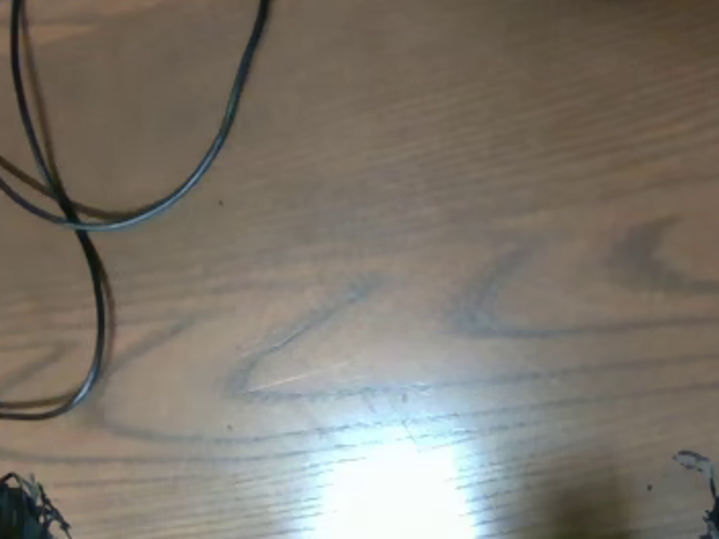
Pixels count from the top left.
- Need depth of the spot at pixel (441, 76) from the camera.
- About 0.364 m.
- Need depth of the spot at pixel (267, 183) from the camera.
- About 0.383 m.
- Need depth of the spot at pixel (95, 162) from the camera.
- About 0.401 m.
